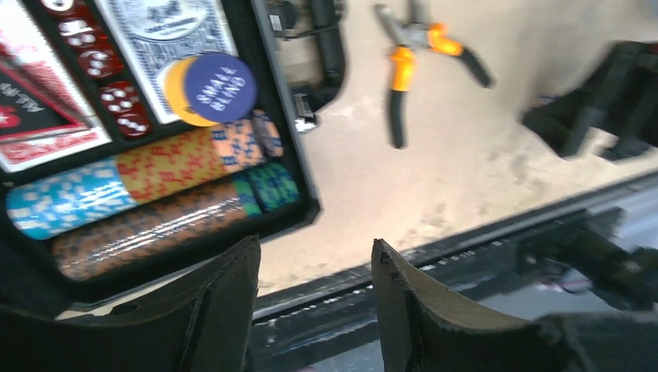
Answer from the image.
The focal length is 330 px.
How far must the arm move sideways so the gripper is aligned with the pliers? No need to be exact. 78 mm to the right.
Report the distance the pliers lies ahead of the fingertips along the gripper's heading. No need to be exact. 201 mm.
